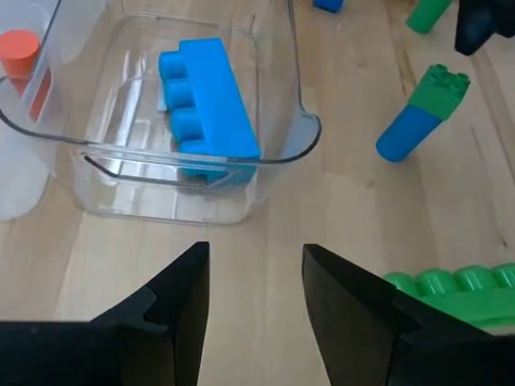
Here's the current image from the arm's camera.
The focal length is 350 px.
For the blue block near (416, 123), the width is 2.7 centimeters.
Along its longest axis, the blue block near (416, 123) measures 5.4 centimeters.
